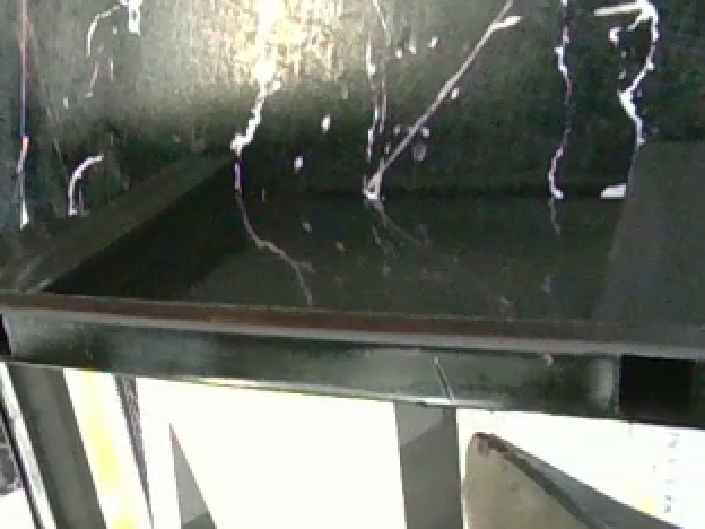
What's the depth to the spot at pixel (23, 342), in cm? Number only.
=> 12
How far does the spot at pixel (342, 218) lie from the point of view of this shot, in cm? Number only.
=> 17
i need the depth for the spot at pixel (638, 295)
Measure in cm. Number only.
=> 11
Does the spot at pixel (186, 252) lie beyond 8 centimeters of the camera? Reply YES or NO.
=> YES
